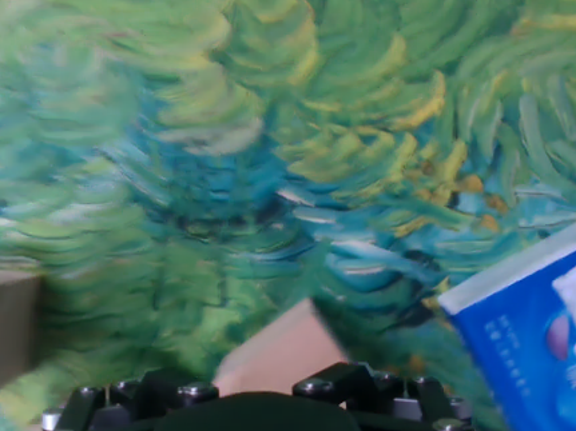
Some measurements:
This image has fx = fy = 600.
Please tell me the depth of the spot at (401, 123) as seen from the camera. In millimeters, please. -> 350 mm
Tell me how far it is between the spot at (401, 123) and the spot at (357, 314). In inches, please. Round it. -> 4 in
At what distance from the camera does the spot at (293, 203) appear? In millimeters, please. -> 349 mm
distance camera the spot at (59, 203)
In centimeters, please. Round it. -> 35 cm
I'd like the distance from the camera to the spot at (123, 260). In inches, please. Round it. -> 14 in
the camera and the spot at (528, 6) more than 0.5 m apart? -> no
